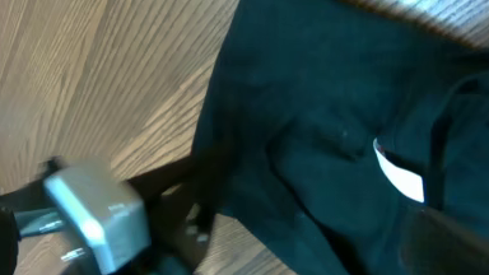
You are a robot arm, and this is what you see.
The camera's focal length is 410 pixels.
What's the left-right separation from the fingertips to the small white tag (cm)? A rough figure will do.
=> Right by 11 centimetres.
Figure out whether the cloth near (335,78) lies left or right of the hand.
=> Right.
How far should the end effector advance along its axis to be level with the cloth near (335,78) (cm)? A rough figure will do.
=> About 16 centimetres.
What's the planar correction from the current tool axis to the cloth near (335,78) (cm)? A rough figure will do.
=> Right by 8 centimetres and down by 3 centimetres.
